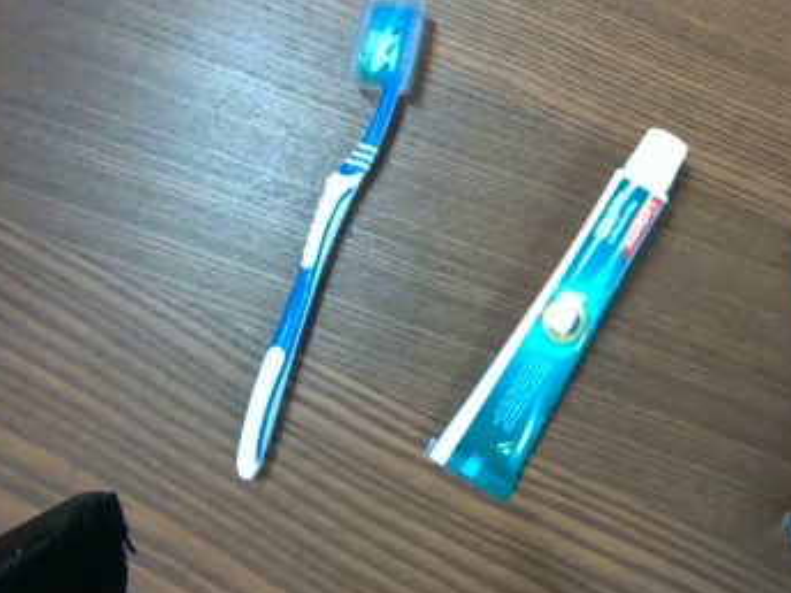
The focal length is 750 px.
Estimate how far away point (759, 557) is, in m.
0.271
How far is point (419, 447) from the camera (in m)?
0.275
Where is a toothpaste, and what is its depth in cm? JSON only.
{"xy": [484, 444], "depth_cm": 26.9}
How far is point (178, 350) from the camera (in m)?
0.279
